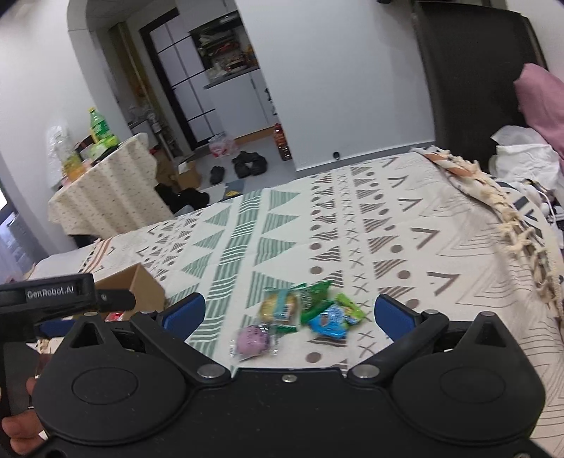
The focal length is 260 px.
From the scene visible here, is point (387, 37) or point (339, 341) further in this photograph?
point (387, 37)

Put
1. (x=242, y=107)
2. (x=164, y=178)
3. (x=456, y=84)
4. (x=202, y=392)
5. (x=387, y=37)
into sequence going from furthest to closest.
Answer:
1. (x=242, y=107)
2. (x=164, y=178)
3. (x=387, y=37)
4. (x=456, y=84)
5. (x=202, y=392)

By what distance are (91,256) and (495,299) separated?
1084mm

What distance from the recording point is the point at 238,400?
4.7 cm

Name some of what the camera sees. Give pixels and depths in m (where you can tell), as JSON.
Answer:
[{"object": "cloth-covered table", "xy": [106, 197], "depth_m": 0.857}, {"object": "pink pillow", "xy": [542, 101]}]

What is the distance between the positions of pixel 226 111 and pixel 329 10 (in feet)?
5.815

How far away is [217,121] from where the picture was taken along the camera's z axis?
3067mm

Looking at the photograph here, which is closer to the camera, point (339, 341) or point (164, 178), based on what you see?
point (339, 341)

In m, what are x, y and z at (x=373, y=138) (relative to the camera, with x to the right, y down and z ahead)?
(0.510, -0.565, 1.466)

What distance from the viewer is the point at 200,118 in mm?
3064

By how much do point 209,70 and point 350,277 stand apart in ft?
9.903

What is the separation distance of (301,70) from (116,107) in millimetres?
1415

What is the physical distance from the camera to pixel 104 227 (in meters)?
0.863

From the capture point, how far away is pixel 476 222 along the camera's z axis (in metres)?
0.303

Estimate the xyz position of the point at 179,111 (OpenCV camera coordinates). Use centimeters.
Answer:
(-143.6, -157.6, 298.1)

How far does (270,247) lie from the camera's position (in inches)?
18.20

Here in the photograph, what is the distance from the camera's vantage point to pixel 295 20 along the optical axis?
1.054 meters

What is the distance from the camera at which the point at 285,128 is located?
1.469 m
